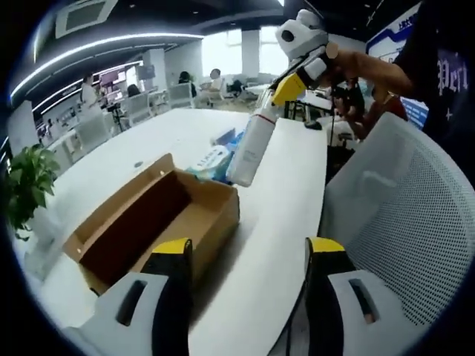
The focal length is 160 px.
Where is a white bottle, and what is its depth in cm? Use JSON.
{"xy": [243, 167], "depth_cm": 17.2}
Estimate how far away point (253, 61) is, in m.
4.268
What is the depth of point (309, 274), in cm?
7.0
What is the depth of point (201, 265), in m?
0.192
